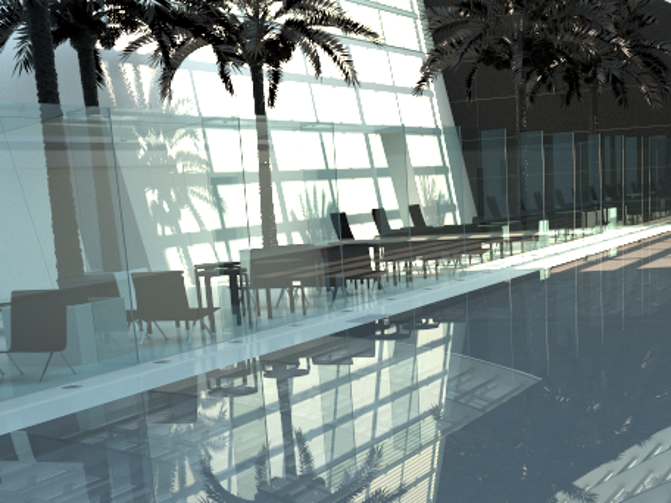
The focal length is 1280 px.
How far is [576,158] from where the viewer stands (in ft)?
107

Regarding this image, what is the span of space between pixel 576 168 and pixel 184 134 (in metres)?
18.6

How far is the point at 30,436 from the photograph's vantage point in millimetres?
10364

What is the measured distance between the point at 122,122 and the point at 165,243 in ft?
4.58

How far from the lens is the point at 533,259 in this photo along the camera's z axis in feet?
92.6

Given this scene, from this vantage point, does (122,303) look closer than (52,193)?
No

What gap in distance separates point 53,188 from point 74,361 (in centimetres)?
166

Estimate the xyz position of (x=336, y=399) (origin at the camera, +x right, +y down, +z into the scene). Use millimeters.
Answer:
(1, 1255, 11203)

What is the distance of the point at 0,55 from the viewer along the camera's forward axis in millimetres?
23726

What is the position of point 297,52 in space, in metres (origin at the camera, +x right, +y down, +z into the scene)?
(-0.93, -4.87, 35.03)

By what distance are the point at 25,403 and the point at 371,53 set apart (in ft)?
95.0

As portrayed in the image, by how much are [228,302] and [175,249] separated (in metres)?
1.32

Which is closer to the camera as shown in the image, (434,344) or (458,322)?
(434,344)

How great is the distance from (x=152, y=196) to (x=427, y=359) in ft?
12.0

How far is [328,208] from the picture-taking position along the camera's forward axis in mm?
19069

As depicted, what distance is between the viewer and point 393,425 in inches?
383

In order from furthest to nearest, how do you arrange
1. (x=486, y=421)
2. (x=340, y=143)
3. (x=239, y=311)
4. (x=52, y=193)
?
(x=340, y=143)
(x=239, y=311)
(x=52, y=193)
(x=486, y=421)

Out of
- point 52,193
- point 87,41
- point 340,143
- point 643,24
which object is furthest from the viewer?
point 643,24

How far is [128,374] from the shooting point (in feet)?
44.2

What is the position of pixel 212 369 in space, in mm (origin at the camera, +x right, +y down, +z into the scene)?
(-1301, 1230, 13736)

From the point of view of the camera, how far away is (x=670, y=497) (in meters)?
6.93

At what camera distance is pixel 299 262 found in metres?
18.1
